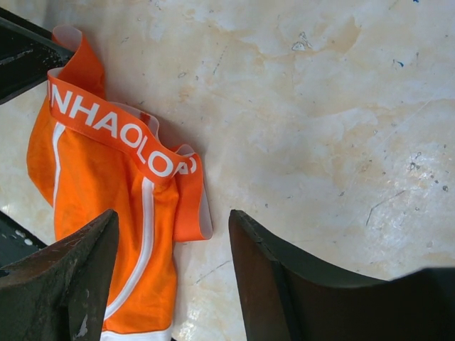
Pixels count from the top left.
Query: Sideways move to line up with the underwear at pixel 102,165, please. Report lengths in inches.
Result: 2.2 in to the left
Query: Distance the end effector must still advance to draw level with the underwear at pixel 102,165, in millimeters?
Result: 71 mm
